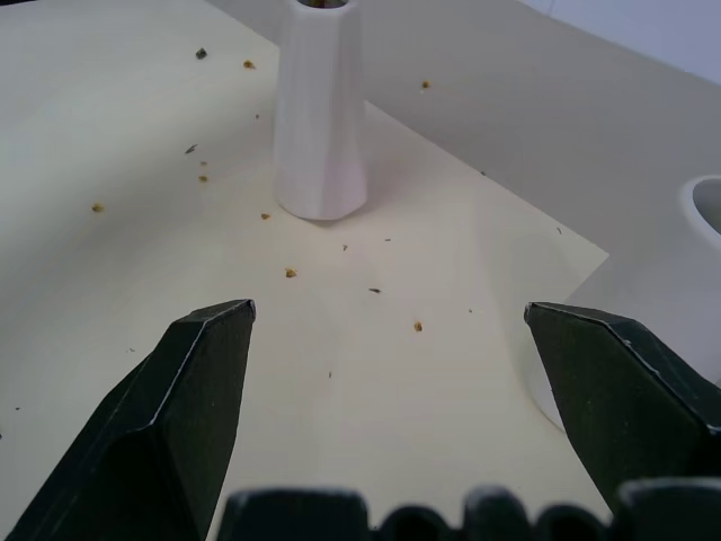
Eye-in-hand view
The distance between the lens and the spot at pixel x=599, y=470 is 7.8 cm.
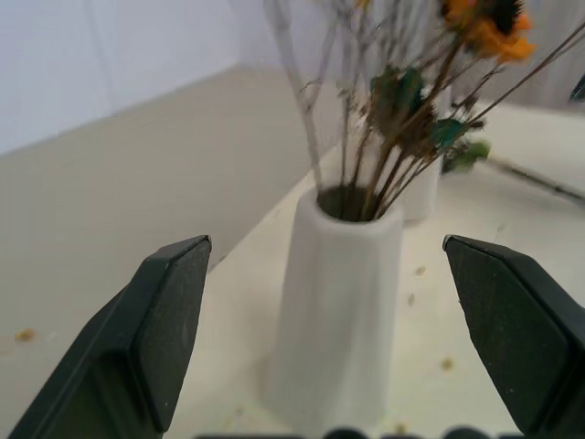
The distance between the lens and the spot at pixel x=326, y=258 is 15.0 cm.
